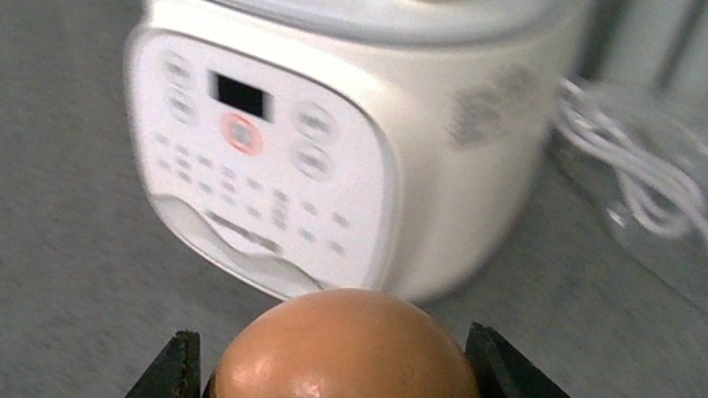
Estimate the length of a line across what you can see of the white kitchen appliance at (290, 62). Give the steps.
Real size ≈ 20.1 cm
Edge pixels: (128, 62), (570, 62)
Size in the image = 570 - 128 = 442 px
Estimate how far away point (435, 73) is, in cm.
22.9
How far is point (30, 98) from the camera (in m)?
0.556
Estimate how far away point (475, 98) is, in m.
0.229
